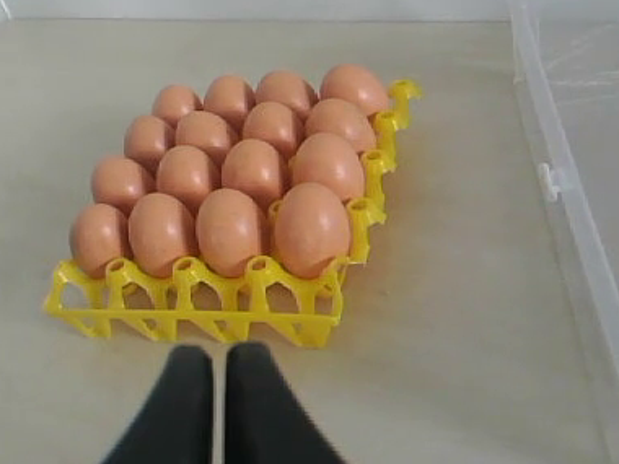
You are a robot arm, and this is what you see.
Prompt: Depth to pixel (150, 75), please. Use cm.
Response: 81.7cm.

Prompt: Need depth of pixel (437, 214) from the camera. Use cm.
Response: 52.9cm.

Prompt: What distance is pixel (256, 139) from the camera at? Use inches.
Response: 21.3in.

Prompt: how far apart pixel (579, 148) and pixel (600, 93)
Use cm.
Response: 6.8cm.

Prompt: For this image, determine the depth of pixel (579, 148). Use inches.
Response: 21.4in.

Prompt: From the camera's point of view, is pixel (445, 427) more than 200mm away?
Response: Yep.

